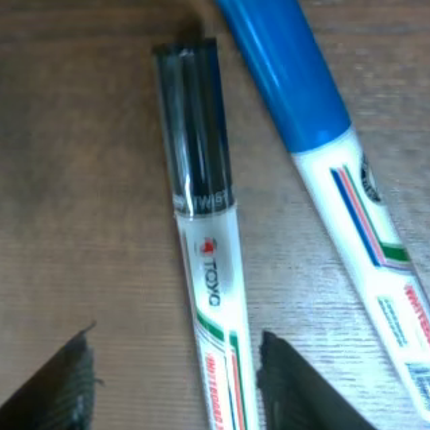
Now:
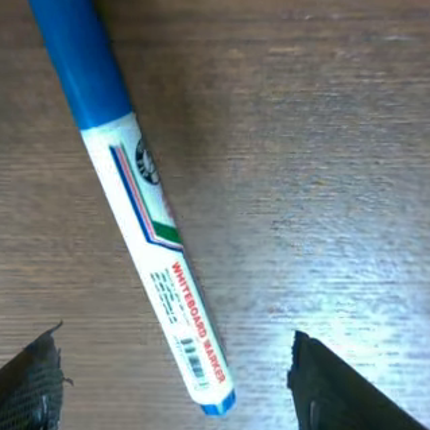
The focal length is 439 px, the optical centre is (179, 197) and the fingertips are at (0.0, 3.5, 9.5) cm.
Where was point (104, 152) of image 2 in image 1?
[325, 173]
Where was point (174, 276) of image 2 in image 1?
[407, 300]
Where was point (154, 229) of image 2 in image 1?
[382, 251]
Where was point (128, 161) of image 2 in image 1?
[352, 180]
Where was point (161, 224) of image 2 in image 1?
[389, 245]
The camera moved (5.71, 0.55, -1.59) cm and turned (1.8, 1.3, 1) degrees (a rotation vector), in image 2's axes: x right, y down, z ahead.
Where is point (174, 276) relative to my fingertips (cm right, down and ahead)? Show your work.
Same point in image 1: (407, 300)
Lens distortion: small
With the camera's turn undone = (407, 300) rotated by (-1.8, -1.3, -1) degrees = (398, 309)
Disparity in x = 398 - 174 = 224 px
Pixels from centre = 398 - 179 = 219 px
Depth = (focal length * move right - pixels from centre * move ahead) / disparity = (439 * 5.71 - 219 * (-1.59)) / 224 = (2506.69 - (-348.21)) / 224 = 2854.9 / 224 = 12.7 cm
Right of the camera = (x - centre x) * depth / focal length = (174 - 179) * 12.7 / 439 = -0.1 cm
Down from the camera = (y - centre y) * depth / focal length = (276 - 197) * 12.7 / 439 = 2.3 cm
Offset = (right, down, depth) - fingertips = (-0.1, 2.3, 12.7) - (0.0, 3.5, 9.5) = (-0.1, -1.2, 3.2) cm
Between the fingers? no
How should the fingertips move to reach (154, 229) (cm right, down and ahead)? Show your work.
Same point in image 1: (382, 251)
Lens distortion: small
With the camera's turn undone = (382, 251) rotated by (-1.8, -1.3, -1) degrees = (372, 261)
Disparity in x = 372 - 154 = 218 px
Pixels from centre = 372 - 179 = 193 px
Depth = (focal length * move right - pixels from centre * move ahead) / disparity = (439 * 5.71 - 193 * (-1.59)) / 218 = (2506.69 - (-306.87)) / 218 = 2813.56 / 218 = 12.9 cm
Right of the camera = (x - centre x) * depth / focal length = (154 - 179) * 12.9 / 439 = -0.7 cm
Down from the camera = (y - centre y) * depth / focal length = (229 - 197) * 12.9 / 439 = 0.9 cm
Offset = (right, down, depth) - fingertips = (-0.7, 0.9, 12.9) - (0.0, 3.5, 9.5) = (-0.7, -2.6, 3.4) cm
Between the fingers? no
